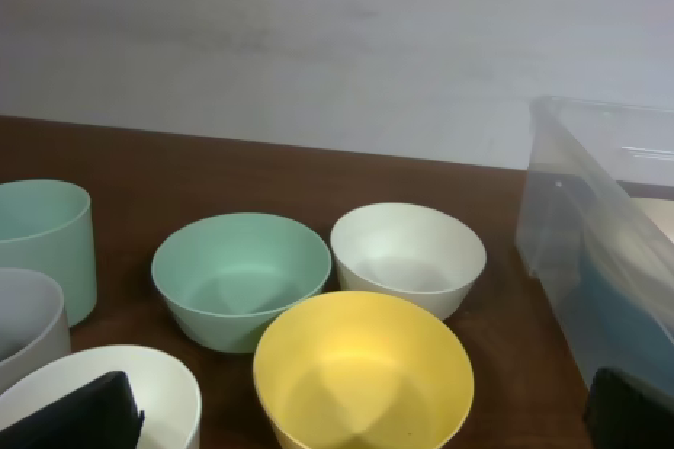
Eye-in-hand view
Suppose the image is mirrored so that its top and bottom trade places. Is the mint cup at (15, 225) then on the right or left side?
A: left
B: right
A
If the gripper pushed the mint cup sideways away from itself, which way would the mint cup slide, left or right, from the camera's view?
A: left
B: right
A
